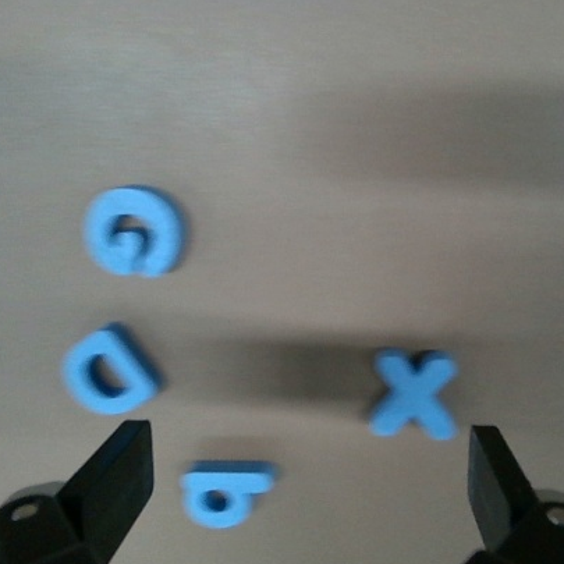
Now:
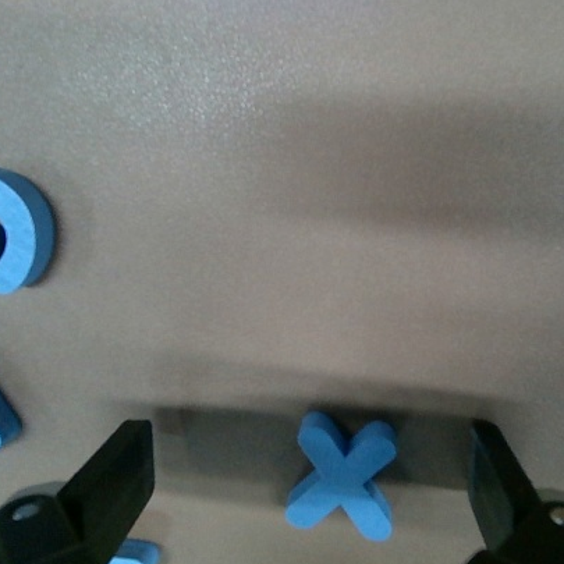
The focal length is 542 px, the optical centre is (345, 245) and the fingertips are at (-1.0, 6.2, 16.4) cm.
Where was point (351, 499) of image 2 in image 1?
[421, 411]
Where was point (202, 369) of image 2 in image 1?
[299, 322]
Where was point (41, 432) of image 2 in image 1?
[181, 383]
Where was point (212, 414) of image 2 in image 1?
[309, 355]
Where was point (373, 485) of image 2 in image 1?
[438, 399]
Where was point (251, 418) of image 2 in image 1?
[338, 355]
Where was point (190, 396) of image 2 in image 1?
[292, 344]
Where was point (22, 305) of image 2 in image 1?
[163, 285]
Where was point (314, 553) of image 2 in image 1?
[396, 455]
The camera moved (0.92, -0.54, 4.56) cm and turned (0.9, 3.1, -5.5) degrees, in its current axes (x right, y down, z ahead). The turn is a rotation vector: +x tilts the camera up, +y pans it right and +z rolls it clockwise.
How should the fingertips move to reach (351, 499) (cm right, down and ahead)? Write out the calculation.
In image 1: (421, 411)
Lens distortion: small
Corrected for the turn = (421, 411) rotated by (-0.9, -3.1, 5.5) degrees = (375, 425)
Disparity in y = 425 − 499 = -74 px
Pixels from centre = 425 − 245 = 180 px
Depth = (focal length × move down − pixels from centre × move ahead) ÷ disparity = (542 × (-0.54) − 180 × 4.56) ÷ (-74) = (-292.68 − 820.8) ÷ (-74) = -1113.48 ÷ (-74) = 15.0 cm
Right of the camera = (x − centre x) × depth ÷ focal length = (351 − 345) × 15.0 ÷ 542 = 0.2 cm
Down from the camera = (y − centre y) × depth ÷ focal length = (499 − 245) × 15.0 ÷ 542 = 7.0 cm
Offset = (right, down, depth) − fingertips = (0.2, 7.0, 15.0) − (-1.0, 6.2, 16.4) = (1.2, 0.8, -1.4) cm
Between the fingers? yes
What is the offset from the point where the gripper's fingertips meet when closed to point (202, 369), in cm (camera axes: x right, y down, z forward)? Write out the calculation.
In image 1: (299, 322)
Lens distortion: small
Corrected for the turn = (299, 322) rotated by (-0.9, -3.1, 5.5) degrees = (262, 325)
Disparity in x = 262 − 202 = 60 px
Pixels from centre = 262 − 345 = -83 px
Depth = (focal length × move right − pixels from centre × move ahead) ÷ disparity = (542 × 0.92 − (-83) × 4.56) ÷ 60 = (498.64 − (-378.48)) ÷ 60 = 877.12 ÷ 60 = 14.6 cm
Right of the camera = (x − centre x) × depth ÷ focal length = (202 − 345) × 14.6 ÷ 542 = -3.9 cm
Down from the camera = (y − centre y) × depth ÷ focal length = (369 − 245) × 14.6 ÷ 542 = 3.3 cm
Offset = (right, down, depth) − fingertips = (-3.9, 3.3, 14.6) − (-1.0, 6.2, 16.4) = (-2.9, -2.9, -1.8) cm
Between the fingers? no
